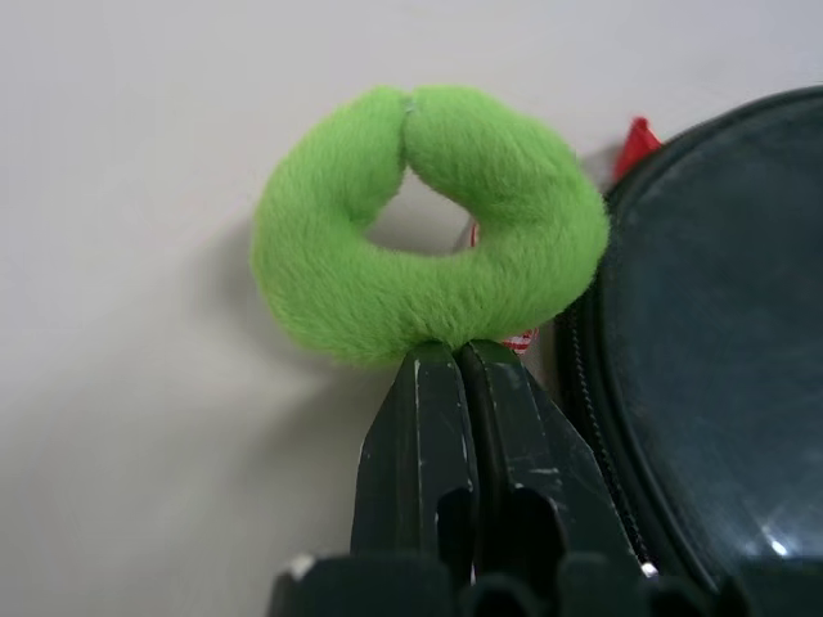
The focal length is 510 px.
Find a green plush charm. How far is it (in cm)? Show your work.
Location: (358, 301)
Edge pixels: (253, 251), (589, 183)
Size in the image = sqrt((589 - 253)**2 + (251 - 183)**2) = 343 px
Real size ~ 6.7 cm
Distance from the camera = focal length * real size / size in the image = 510 * 6.7 / 343 = 10.0 cm
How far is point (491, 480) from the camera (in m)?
0.062
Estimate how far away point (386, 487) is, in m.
0.063
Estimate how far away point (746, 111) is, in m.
0.156
